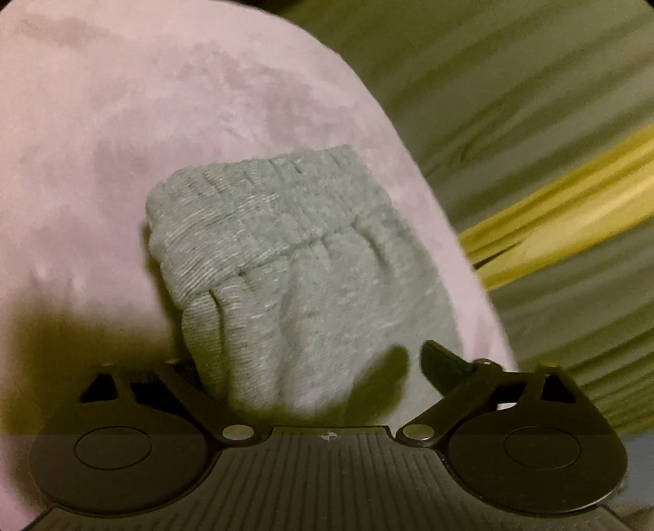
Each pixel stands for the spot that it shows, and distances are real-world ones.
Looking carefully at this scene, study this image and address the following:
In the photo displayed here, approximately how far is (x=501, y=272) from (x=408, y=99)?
2.589 feet

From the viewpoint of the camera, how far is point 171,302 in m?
0.12

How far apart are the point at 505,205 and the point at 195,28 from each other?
45.74 inches

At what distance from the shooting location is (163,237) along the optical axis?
4.14 inches

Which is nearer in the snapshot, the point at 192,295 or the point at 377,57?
the point at 192,295

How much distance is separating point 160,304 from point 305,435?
0.09 m

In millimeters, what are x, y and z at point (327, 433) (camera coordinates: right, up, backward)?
(0, -36, -62)

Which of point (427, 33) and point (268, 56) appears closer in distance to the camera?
point (268, 56)

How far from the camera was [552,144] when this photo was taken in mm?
823

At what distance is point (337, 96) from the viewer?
0.32m

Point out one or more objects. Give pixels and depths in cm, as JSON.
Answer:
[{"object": "bed", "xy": [101, 143], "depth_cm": 11.2}]

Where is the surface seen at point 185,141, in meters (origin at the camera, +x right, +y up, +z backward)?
(-0.081, 0.075, -0.150)

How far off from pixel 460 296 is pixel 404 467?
13.48 inches

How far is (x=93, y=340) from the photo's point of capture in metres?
0.09

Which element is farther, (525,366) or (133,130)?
(525,366)

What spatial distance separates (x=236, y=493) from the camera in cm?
4.3

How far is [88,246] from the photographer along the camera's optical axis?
98 millimetres

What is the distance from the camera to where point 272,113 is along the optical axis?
0.22 m
